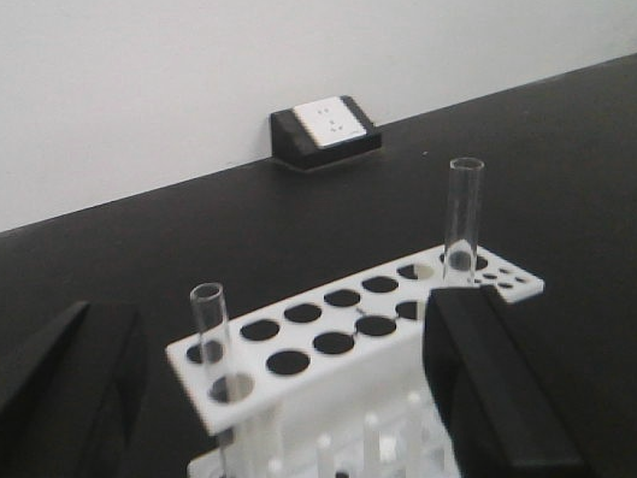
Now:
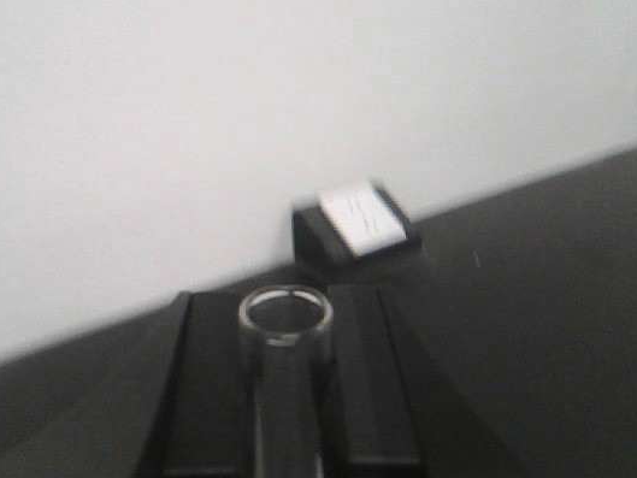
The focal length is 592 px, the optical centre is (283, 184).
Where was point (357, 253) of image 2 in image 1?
[321, 145]
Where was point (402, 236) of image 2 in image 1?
[363, 132]
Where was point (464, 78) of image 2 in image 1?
out of view
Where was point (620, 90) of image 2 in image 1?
[578, 10]
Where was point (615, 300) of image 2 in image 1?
[533, 176]
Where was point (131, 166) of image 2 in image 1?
[127, 67]
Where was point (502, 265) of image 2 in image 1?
[446, 155]
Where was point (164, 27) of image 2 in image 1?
out of view
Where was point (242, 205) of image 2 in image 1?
[224, 105]
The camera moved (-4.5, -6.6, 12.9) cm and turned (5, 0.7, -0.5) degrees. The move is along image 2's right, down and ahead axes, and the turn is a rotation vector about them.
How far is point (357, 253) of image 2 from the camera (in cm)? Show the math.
Match in image 1: (321, 145)
Lens distortion: small
With the camera's turn undone = (321, 145) rotated by (-5, -0.7, 0.5) degrees = (314, 197)
Disparity in y = 197 - 253 = -56 px
Pixels from centre = 197 - 184 = 13 px
Depth = (focal length × move down - pixels from centre × move ahead) / disparity = (592 × (-6.6) - 13 × 12.9) / (-56) = (-3907.2 - 167.7) / (-56) = -4074.9 / (-56) = 72.8 cm
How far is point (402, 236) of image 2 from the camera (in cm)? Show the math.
Match in image 1: (363, 132)
Lens distortion: small
With the camera's turn undone = (363, 132) rotated by (-5, -0.7, 0.5) degrees = (356, 184)
Disparity in y = 184 - 236 = -52 px
Pixels from centre = 184 - 184 = 0 px
Depth = (focal length × move down - pixels from centre × move ahead) / disparity = (592 × (-6.6) - 0 × 12.9) / (-52) = (-3907.2 - 0) / (-52) = -3907.2 / (-52) = 75.1 cm
